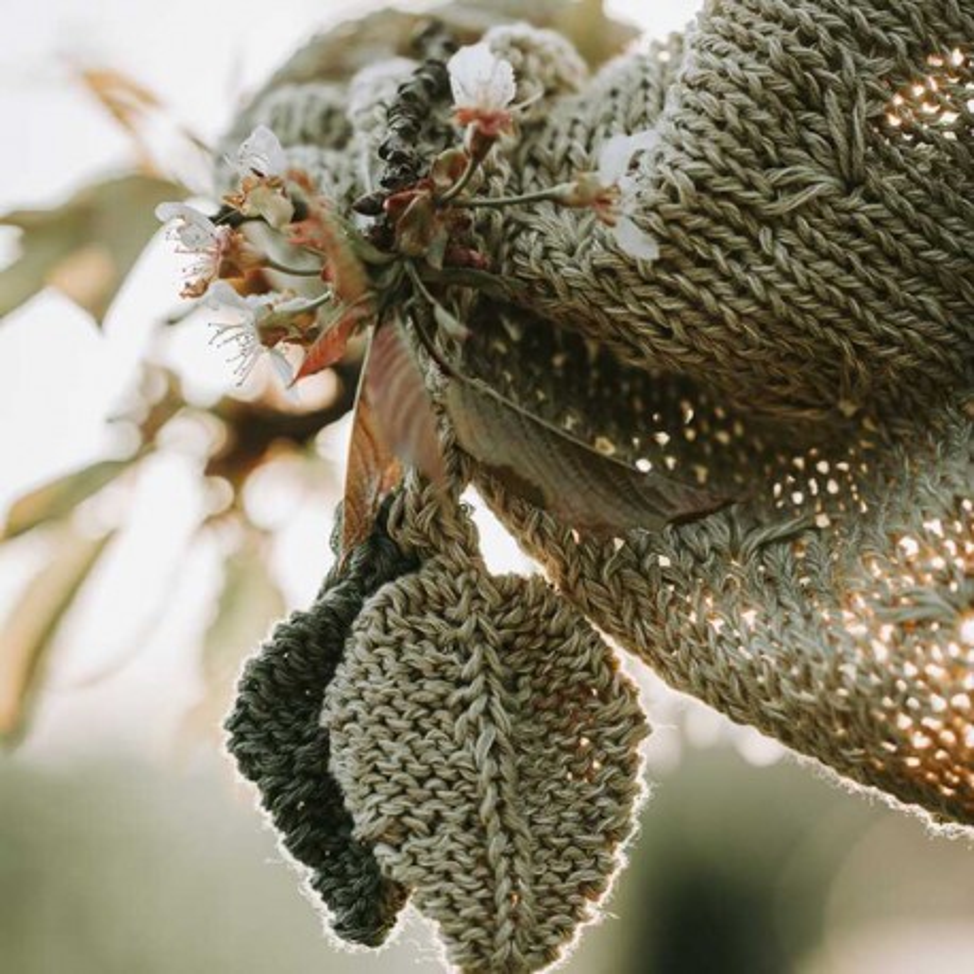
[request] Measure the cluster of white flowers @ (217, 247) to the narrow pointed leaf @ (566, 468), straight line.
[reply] About 7.5 cm
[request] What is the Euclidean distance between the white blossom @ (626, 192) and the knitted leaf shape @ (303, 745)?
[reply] About 11.9 cm
